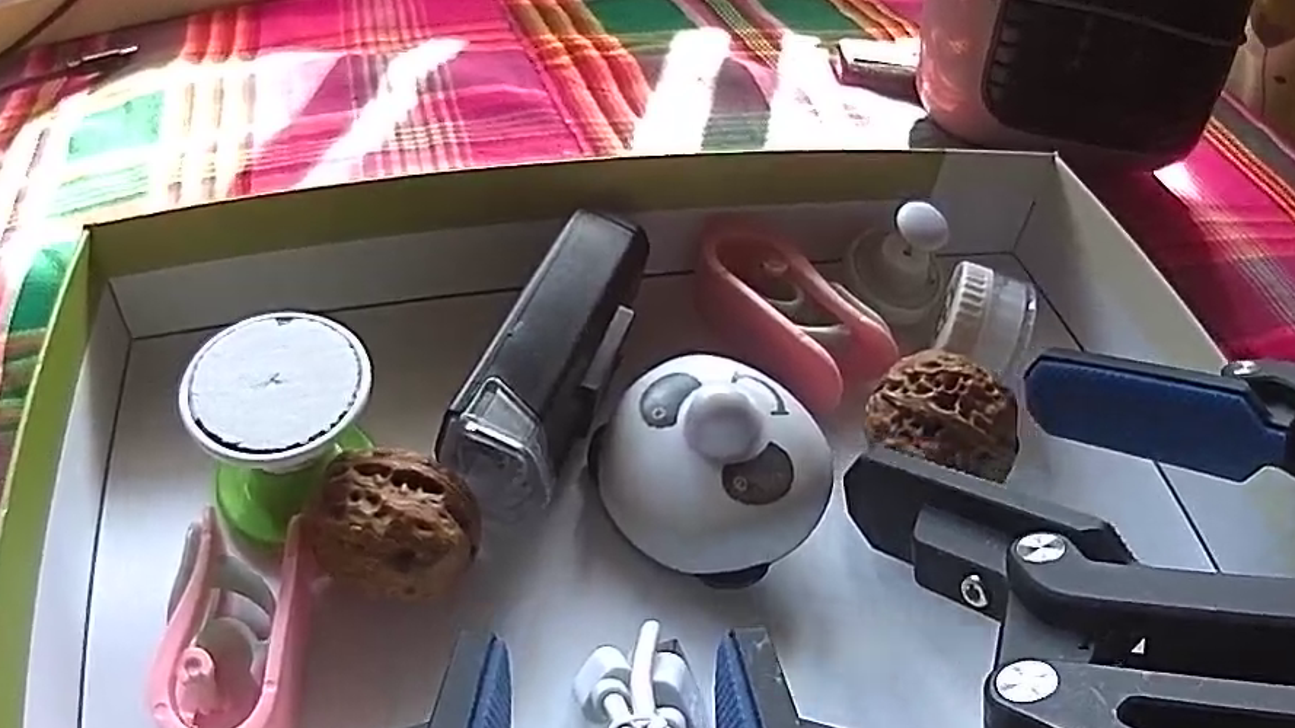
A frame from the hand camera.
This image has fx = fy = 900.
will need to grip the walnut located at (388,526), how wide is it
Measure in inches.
1.1in
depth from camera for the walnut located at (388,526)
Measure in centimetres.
13.7cm
